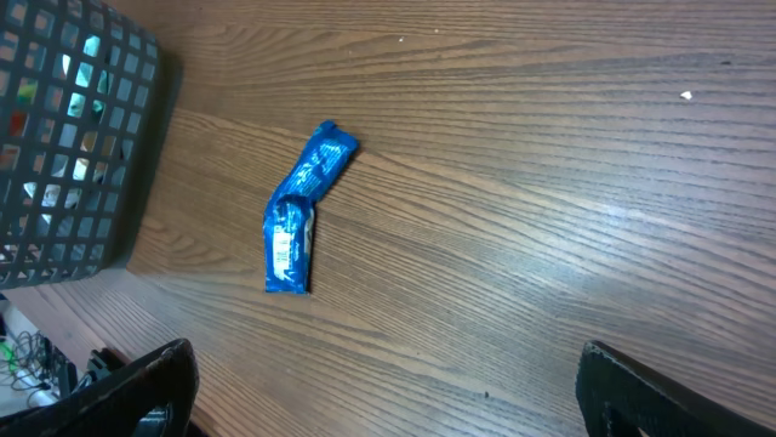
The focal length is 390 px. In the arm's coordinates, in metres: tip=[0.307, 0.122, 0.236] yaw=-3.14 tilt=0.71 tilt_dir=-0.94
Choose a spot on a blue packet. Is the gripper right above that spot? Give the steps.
Blue packet: pixel (289, 213)
Spot straight below the gripper: (523, 295)
Offset right in the picture ≈ -0.221 m
Offset up in the picture ≈ 0.075 m
Picture right, in the arm's axes = (cos(yaw), sin(yaw)) = (cos(-3.14), sin(-3.14)) = (-1.000, -0.002)
Picture up, in the arm's axes = (-sin(yaw), cos(yaw)) = (0.002, -1.000)
Move = offset right × picture right + offset up × picture up = -0.221 × (-1.000, -0.002) + 0.075 × (0.002, -1.000) = (0.221, -0.075) m
Goal = tip + move = (0.307, 0.122) + (0.221, -0.075) = (0.528, 0.047) m
Distance to move = √(0.221² + (-0.075)²) = 0.233 m
Lined up (within 0.02 m)? 0.233 ≥ 0.02, so no
